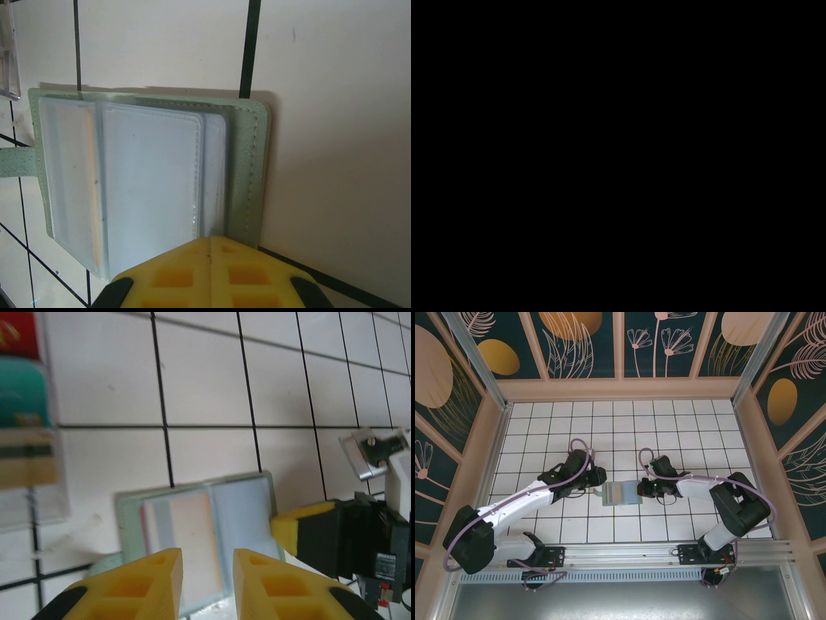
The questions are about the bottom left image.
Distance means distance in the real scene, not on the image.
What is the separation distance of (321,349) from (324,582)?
1.178 ft

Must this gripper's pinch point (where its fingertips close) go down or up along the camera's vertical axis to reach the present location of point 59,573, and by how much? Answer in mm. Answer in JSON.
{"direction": "down", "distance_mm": 36}

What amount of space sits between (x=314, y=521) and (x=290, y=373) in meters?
0.184

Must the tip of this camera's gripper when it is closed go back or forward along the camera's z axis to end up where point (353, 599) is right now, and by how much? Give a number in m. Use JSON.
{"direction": "back", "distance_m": 0.035}

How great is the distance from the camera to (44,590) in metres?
0.163

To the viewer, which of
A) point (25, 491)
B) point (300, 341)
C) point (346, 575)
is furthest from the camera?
point (300, 341)

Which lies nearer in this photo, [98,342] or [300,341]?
[98,342]

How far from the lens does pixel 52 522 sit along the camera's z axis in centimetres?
16.9

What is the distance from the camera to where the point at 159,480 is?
21.0 cm

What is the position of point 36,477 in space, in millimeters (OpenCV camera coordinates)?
(-97, 6, 146)

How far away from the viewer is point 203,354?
0.807 feet

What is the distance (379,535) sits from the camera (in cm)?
18.9

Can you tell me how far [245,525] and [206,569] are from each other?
0.056 meters

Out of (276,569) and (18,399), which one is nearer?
(276,569)

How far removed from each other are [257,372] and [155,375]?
0.121 meters

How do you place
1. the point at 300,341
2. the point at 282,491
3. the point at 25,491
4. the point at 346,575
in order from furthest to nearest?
the point at 300,341
the point at 282,491
the point at 346,575
the point at 25,491

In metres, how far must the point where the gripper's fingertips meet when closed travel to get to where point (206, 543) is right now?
0.129

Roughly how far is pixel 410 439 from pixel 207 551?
0.591 ft

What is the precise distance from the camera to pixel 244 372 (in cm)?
27.0

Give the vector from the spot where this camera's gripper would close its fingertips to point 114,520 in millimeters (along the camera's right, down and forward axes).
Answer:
(-69, 5, 95)

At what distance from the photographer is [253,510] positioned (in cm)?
25.1

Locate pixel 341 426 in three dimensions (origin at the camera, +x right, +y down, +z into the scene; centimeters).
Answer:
(18.7, -5.6, 34.5)

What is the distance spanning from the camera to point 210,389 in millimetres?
245

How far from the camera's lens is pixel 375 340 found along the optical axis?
0.422 meters

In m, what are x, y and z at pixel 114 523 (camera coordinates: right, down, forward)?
(-0.067, 0.042, 0.188)

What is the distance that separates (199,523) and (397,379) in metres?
0.463

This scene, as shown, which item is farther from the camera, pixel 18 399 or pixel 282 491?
pixel 282 491
